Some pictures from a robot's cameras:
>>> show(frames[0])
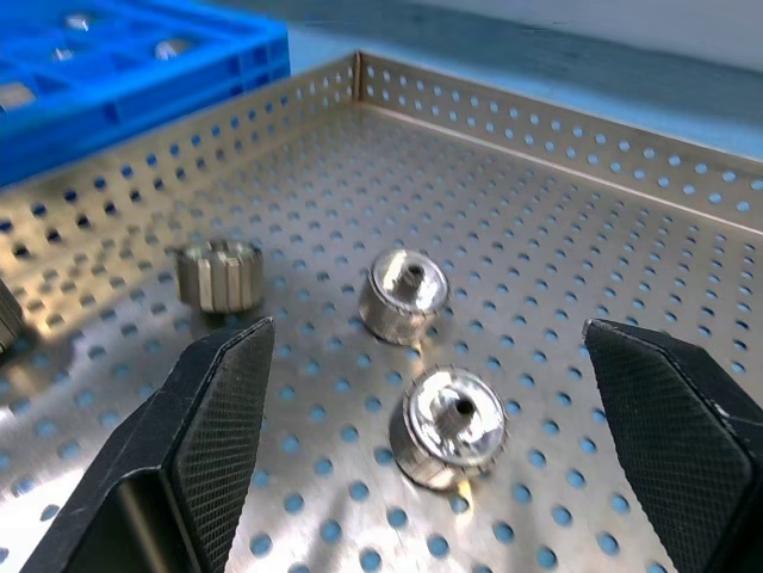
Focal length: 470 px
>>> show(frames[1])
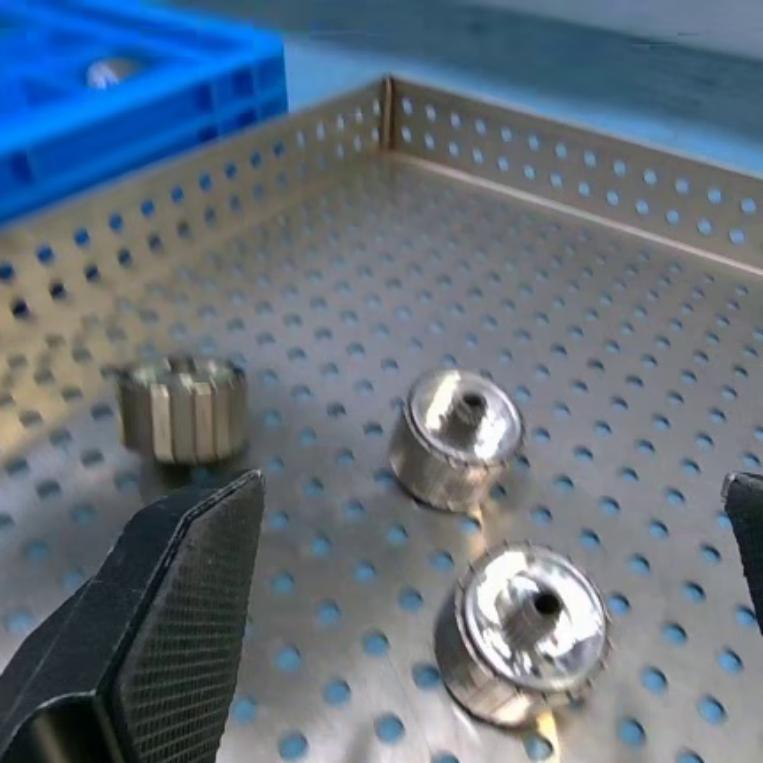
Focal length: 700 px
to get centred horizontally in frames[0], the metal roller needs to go right.
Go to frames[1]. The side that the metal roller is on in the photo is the left.
